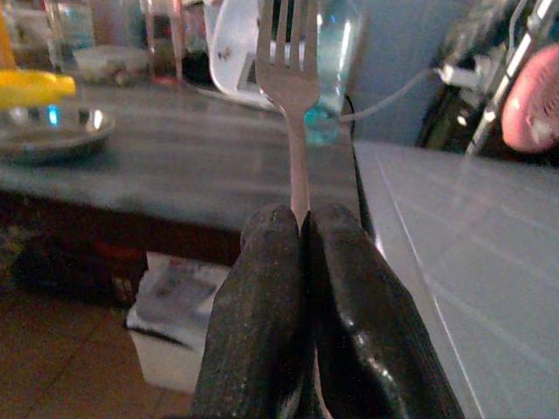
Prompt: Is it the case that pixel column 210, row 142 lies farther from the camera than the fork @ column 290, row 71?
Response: yes

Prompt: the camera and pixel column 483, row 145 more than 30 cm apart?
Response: yes

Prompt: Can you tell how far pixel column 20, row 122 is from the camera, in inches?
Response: Pixel column 20, row 122 has a depth from the camera of 17.8 in.

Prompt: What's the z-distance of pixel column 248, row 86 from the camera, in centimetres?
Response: Seen from the camera, pixel column 248, row 86 lies at a depth of 68.0 cm.

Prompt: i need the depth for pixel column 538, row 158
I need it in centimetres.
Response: The z-distance from the camera to pixel column 538, row 158 is 57.2 cm.

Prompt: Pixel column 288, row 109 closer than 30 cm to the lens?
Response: yes

